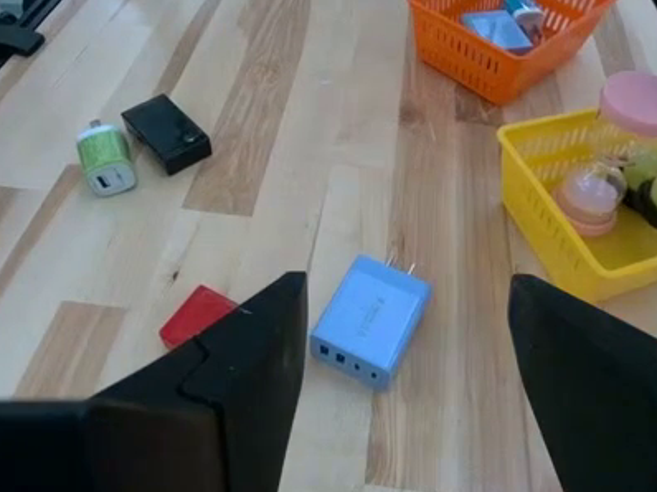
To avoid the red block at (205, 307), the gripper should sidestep right.
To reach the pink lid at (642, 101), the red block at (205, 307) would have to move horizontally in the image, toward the right.
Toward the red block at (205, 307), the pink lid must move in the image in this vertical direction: down.
